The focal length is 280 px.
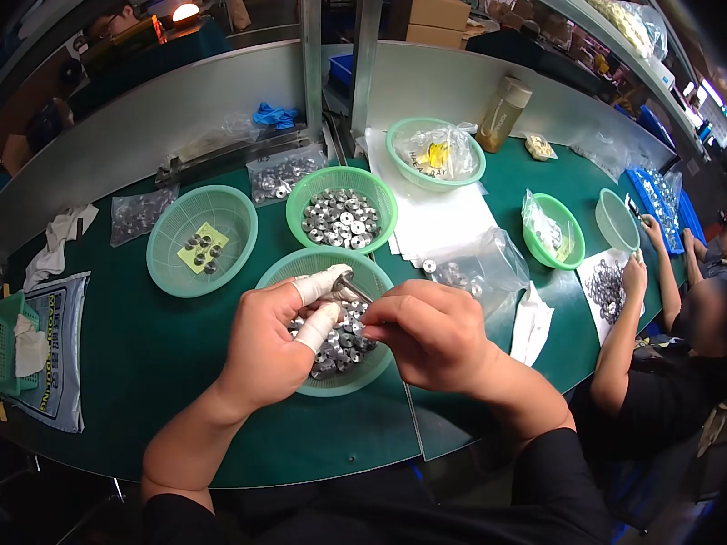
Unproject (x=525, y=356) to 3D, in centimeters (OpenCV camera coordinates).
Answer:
(27.4, 13.9, 39.7)

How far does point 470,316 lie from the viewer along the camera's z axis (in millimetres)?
185

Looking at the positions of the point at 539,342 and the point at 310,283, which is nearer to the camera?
the point at 310,283

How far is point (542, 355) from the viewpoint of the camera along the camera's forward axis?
0.397 m

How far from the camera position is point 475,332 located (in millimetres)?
184

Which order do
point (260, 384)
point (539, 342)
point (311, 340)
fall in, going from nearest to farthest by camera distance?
point (260, 384) < point (311, 340) < point (539, 342)

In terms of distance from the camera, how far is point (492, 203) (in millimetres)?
512

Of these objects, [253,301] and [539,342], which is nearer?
[253,301]

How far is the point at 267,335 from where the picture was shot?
0.187m

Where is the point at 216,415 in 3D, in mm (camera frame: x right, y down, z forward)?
(-120, 118, 184)

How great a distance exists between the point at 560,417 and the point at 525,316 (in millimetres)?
193

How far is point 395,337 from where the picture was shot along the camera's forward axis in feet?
0.688

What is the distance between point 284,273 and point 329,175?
20.4cm

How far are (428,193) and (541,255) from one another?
244 mm

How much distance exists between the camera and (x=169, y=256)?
0.384 m

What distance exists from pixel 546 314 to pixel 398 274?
0.943ft

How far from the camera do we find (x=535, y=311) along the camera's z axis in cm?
41.4

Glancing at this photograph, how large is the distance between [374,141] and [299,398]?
0.486 meters

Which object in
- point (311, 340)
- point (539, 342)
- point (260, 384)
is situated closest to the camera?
point (260, 384)

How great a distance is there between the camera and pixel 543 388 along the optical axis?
26.4 centimetres

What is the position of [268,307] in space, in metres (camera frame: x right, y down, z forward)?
(-0.068, 0.025, 0.190)

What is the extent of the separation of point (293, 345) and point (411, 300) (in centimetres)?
9.2

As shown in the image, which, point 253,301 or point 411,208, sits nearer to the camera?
point 253,301
